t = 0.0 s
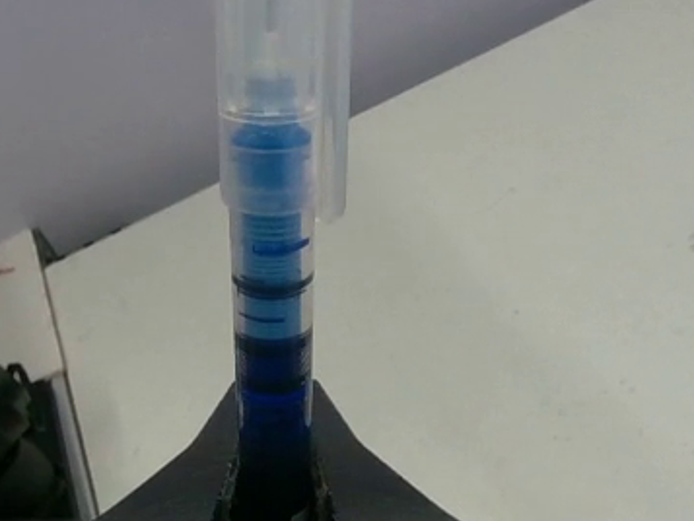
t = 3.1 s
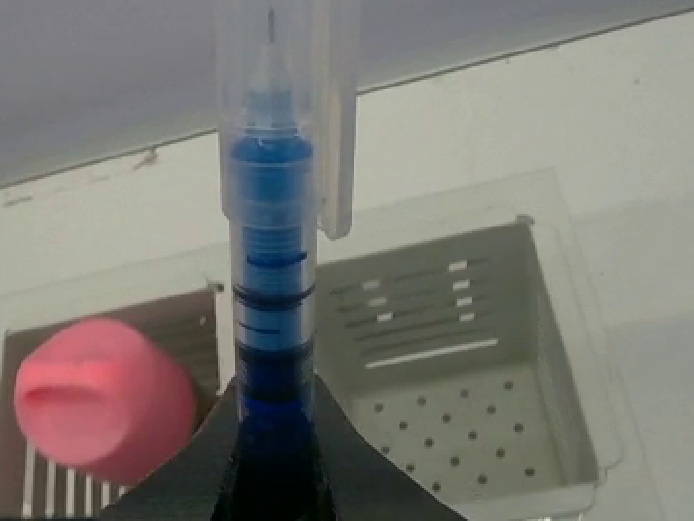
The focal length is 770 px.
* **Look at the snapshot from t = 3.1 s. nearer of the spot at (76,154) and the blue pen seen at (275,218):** the blue pen seen at (275,218)
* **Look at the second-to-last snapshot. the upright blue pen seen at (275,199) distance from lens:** 8.0 cm
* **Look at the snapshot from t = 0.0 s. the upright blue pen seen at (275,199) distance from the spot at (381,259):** 53.4 cm
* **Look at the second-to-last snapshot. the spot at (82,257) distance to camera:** 69.5 cm
